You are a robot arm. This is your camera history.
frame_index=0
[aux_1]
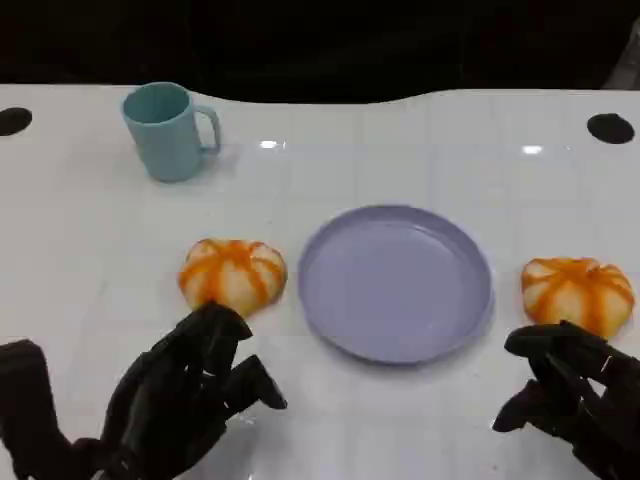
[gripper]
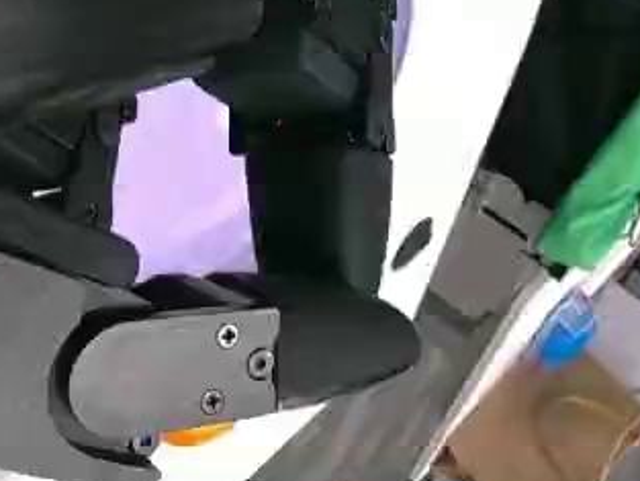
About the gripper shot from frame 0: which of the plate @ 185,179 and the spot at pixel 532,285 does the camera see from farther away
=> spot at pixel 532,285
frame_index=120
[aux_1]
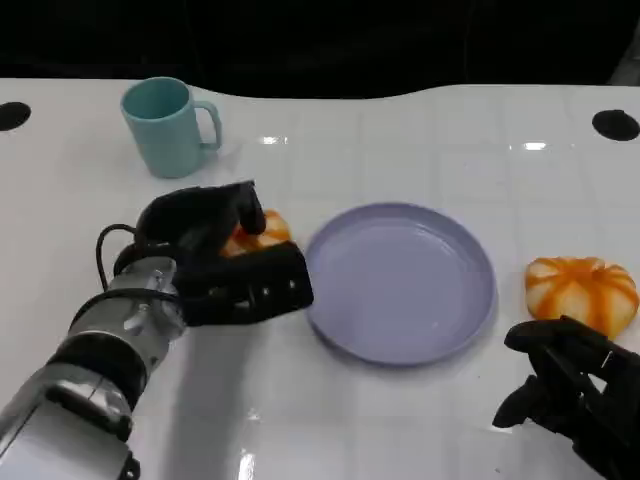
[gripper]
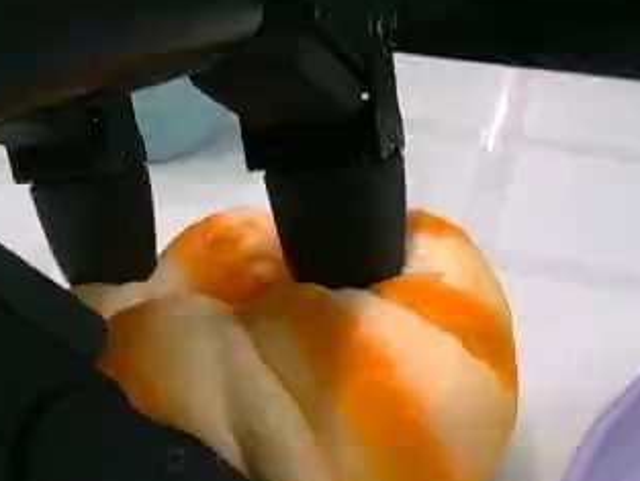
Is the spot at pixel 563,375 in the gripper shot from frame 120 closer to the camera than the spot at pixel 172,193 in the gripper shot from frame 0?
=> Yes.
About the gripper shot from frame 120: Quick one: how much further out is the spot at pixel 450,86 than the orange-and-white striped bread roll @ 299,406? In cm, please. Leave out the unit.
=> 28.0
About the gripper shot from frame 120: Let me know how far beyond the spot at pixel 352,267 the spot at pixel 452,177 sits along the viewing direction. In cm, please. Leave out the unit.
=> 18.2
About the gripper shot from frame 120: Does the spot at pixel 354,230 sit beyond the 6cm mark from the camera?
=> Yes.
